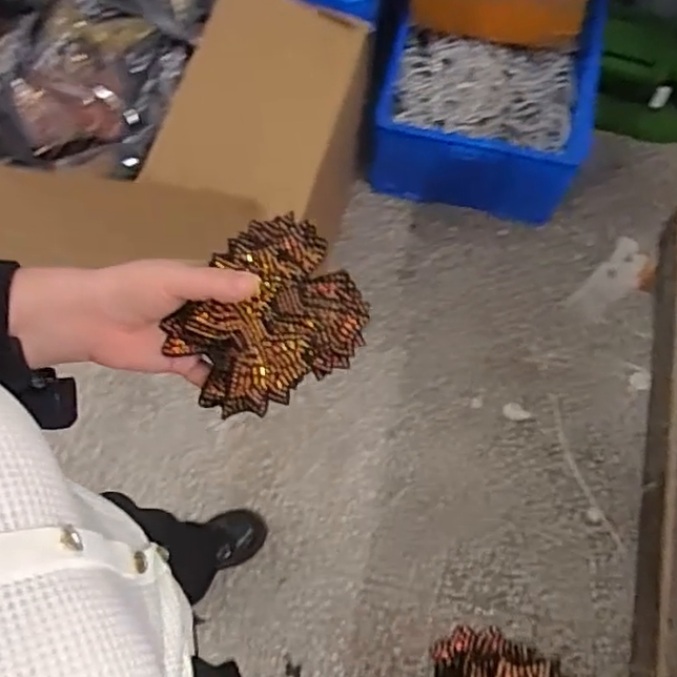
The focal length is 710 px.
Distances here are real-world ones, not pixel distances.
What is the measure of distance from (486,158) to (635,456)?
648mm

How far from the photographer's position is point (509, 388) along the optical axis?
1.435 metres

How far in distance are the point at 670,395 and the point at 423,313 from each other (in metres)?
0.497

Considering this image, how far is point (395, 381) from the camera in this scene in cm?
143.1

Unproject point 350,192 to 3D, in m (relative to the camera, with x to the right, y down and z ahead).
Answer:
(0.026, -0.324, 1.598)

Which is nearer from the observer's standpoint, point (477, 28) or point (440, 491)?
point (440, 491)

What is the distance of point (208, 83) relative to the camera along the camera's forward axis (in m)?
1.457

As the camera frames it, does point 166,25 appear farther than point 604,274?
No

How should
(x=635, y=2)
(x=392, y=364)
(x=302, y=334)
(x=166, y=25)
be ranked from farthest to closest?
(x=635, y=2) > (x=392, y=364) > (x=166, y=25) > (x=302, y=334)

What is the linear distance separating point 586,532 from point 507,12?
3.345ft

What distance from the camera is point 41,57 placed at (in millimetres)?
1178

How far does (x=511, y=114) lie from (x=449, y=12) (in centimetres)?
24.3

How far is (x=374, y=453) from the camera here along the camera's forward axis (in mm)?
1374

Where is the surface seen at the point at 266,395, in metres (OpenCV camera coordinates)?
(-0.044, 0.035, 0.428)

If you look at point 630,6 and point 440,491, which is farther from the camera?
point 630,6

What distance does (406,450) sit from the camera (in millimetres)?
1382

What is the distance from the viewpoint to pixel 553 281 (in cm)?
154.0

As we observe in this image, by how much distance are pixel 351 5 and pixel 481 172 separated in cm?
41.2

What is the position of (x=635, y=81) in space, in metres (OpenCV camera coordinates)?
(0.665, -0.576, 1.637)

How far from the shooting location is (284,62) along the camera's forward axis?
4.591ft

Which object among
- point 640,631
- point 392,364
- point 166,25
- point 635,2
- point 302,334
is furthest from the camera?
point 635,2

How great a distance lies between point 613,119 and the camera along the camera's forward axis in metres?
1.697

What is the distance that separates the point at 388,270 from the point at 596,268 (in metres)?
0.446
